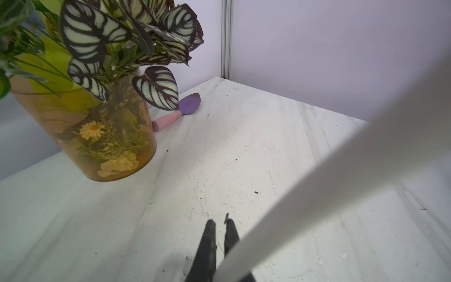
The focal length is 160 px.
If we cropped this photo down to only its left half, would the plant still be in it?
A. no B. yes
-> B. yes
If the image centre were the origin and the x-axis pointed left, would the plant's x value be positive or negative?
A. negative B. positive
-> B. positive
